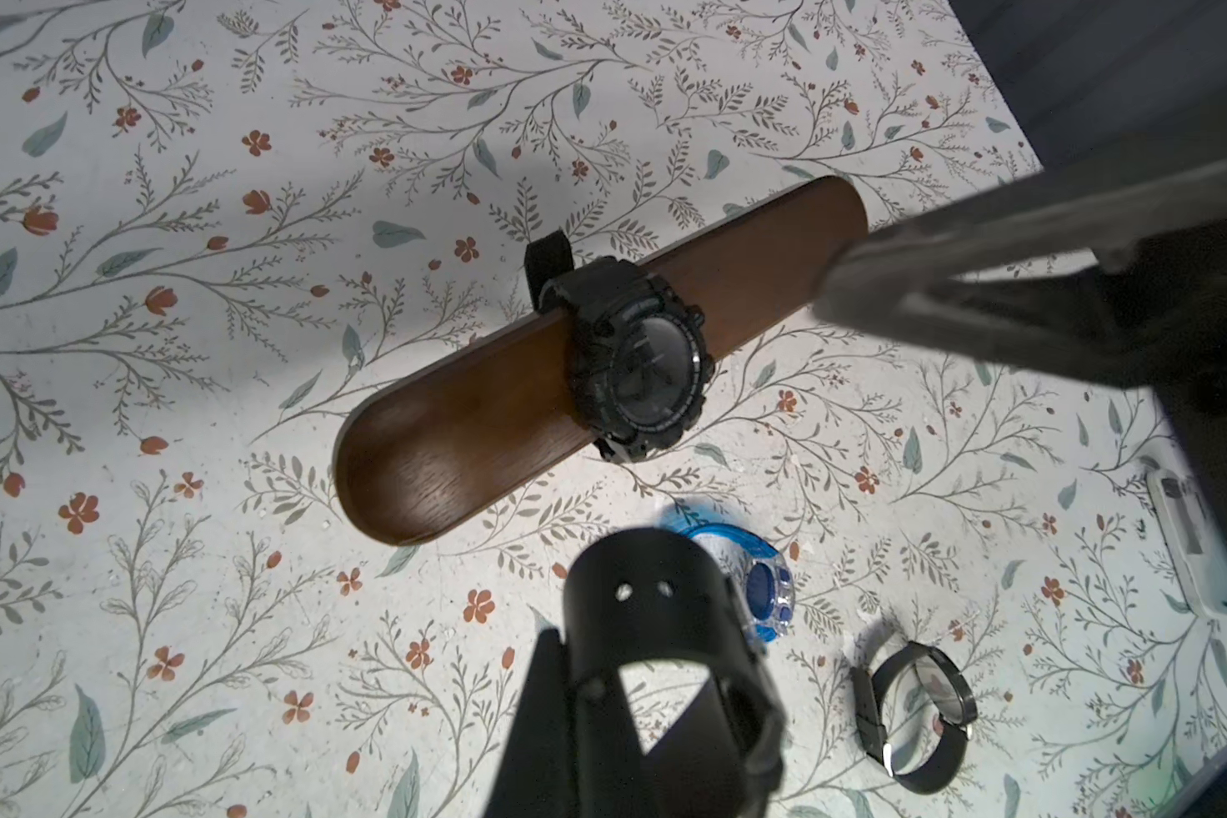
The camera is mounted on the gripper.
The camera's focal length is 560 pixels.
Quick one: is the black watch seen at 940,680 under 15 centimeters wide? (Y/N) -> Y.
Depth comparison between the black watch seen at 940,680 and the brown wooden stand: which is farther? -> The black watch.
